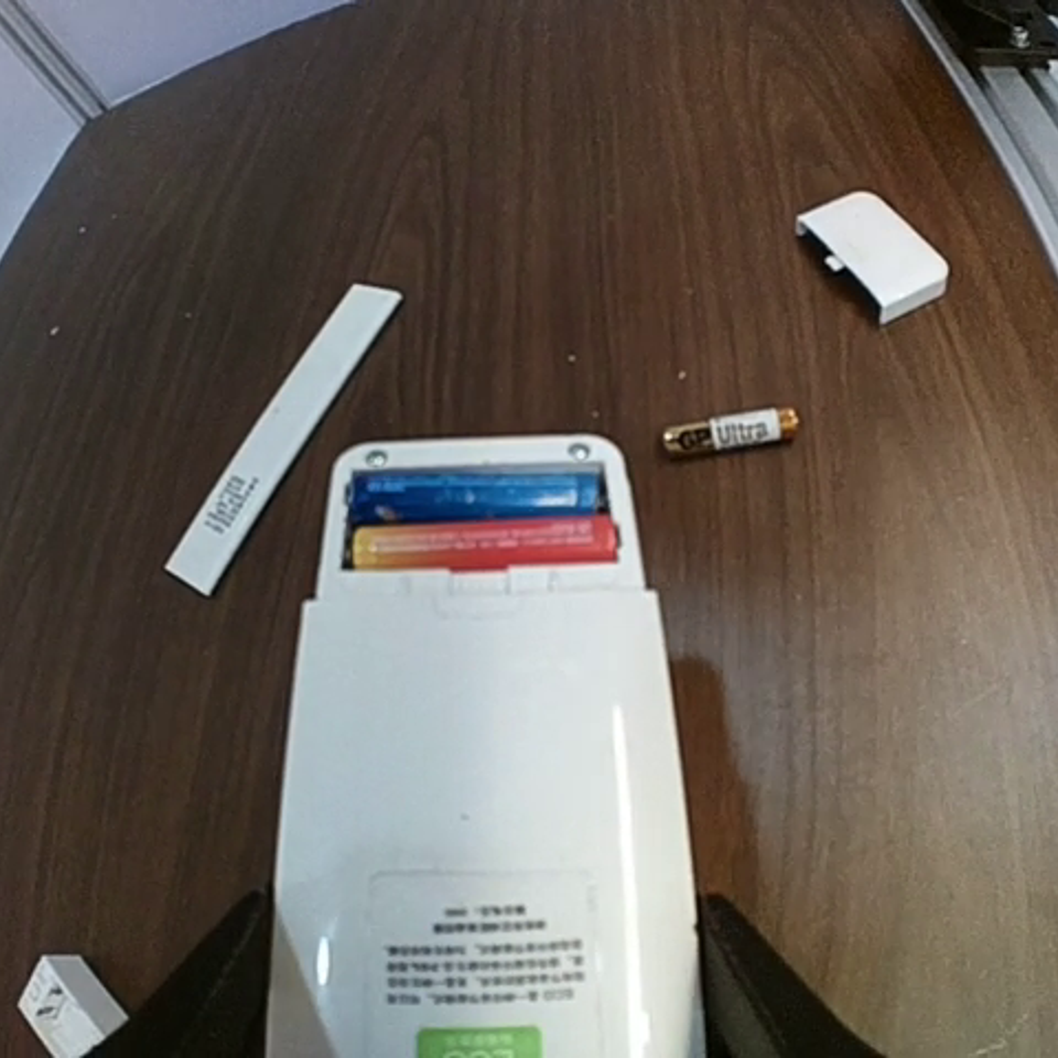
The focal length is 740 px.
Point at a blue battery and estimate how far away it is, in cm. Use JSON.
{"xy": [386, 497], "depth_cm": 12.5}
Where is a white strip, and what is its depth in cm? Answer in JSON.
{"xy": [221, 527], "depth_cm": 28.5}
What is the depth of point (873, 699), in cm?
18.6
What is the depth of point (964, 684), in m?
0.18
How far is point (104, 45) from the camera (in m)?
0.56
